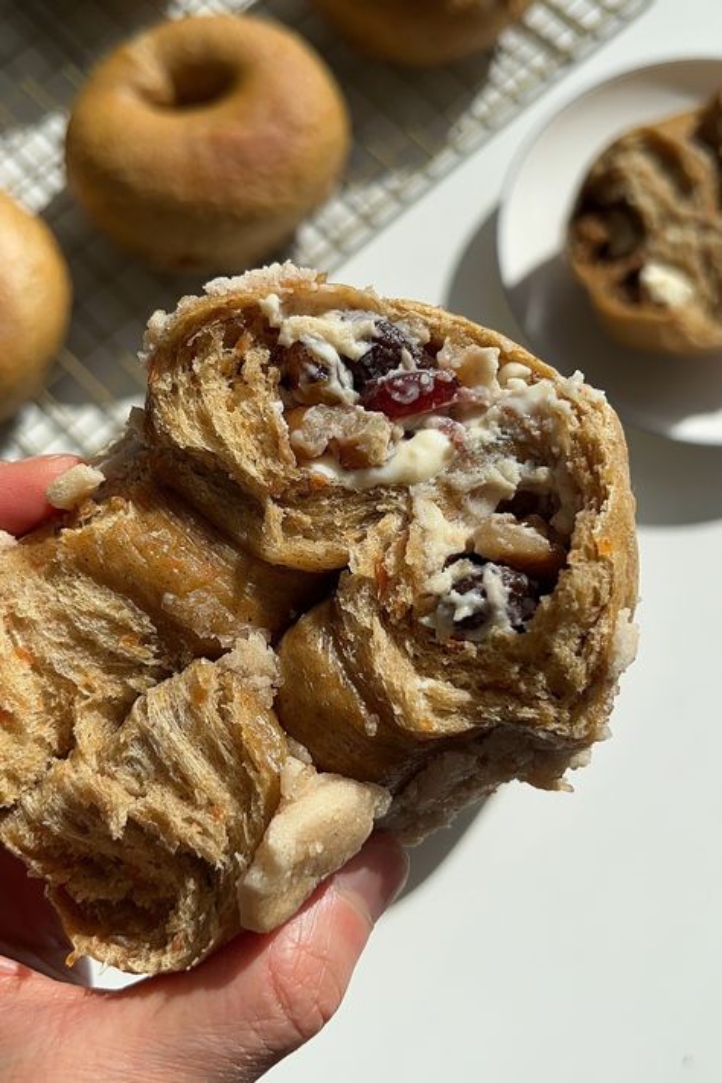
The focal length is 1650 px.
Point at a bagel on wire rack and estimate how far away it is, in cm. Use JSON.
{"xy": [206, 140], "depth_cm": 47.7}
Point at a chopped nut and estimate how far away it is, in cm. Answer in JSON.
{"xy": [341, 434], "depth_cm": 32.9}
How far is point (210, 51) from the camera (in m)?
0.497
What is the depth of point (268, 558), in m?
0.333
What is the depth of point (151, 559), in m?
0.336
